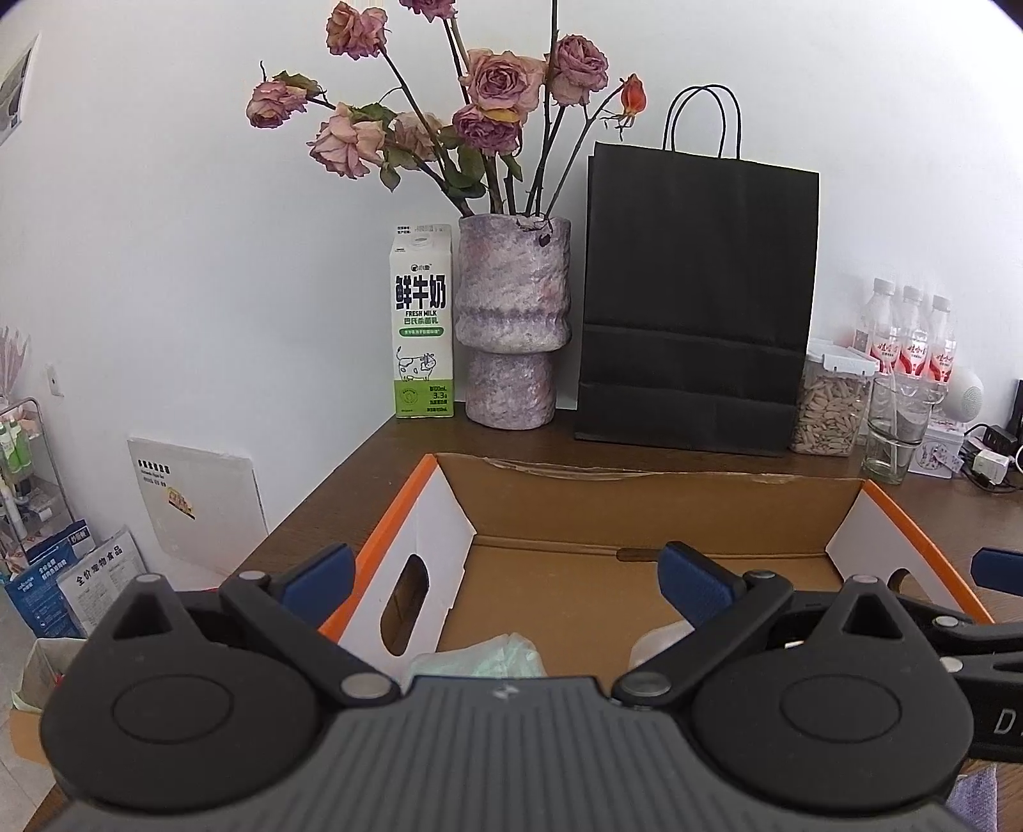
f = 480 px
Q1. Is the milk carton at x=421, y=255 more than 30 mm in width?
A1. Yes.

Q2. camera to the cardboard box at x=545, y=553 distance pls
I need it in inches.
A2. 13.3

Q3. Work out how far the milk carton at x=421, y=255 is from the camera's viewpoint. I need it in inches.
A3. 20.4

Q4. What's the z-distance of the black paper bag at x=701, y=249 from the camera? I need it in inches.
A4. 17.8

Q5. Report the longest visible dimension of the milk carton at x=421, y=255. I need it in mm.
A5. 234

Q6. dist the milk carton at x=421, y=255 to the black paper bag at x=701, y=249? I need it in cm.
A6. 31.2

